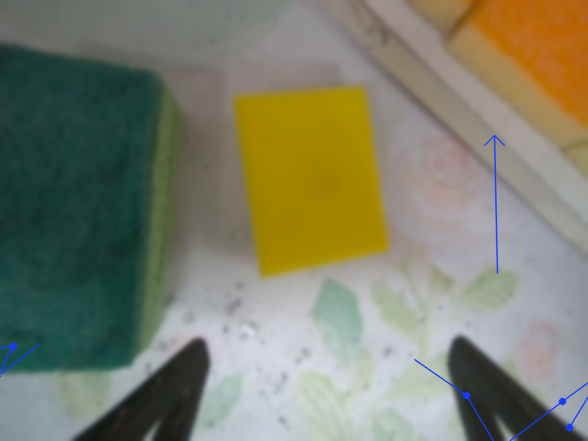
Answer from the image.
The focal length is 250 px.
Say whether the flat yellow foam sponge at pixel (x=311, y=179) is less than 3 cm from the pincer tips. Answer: nope
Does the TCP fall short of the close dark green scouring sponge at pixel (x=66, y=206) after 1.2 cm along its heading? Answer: yep
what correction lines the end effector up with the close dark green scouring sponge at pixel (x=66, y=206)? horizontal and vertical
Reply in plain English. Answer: 10.1 cm left and 4.7 cm up, roughly.
